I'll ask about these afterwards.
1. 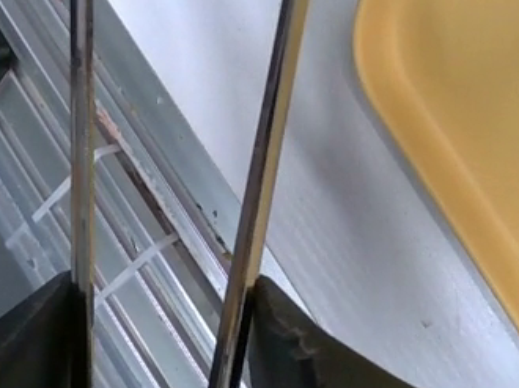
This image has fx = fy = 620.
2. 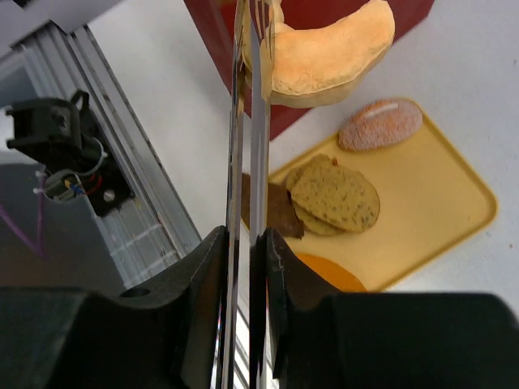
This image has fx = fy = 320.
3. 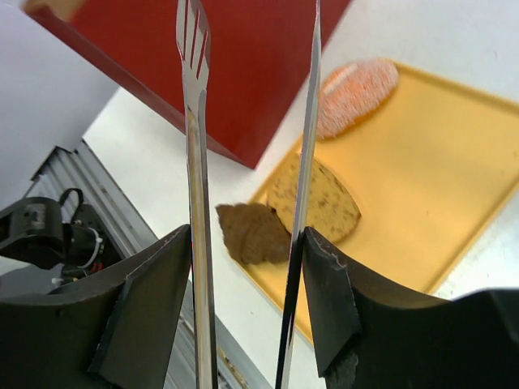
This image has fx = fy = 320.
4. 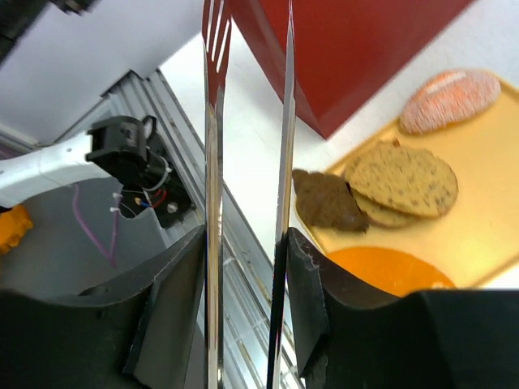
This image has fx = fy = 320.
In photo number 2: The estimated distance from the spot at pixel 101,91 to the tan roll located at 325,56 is 55.4 cm.
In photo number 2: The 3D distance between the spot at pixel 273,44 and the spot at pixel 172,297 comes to 13.3 cm.
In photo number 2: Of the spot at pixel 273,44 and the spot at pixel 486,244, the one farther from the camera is the spot at pixel 486,244.
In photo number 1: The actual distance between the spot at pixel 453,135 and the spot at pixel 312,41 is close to 5.5 cm.
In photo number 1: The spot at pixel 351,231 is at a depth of 21.7 cm.
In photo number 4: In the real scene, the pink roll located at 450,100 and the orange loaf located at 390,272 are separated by 21.5 cm, point to point.
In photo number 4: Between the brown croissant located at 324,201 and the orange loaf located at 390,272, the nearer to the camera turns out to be the orange loaf.
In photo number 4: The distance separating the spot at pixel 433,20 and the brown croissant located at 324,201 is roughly 29.2 cm.
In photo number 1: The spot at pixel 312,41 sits 20.7 cm from the camera.
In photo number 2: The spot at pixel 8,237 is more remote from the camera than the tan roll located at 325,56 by 37.6 cm.
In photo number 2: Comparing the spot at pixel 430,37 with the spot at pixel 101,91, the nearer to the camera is the spot at pixel 430,37.
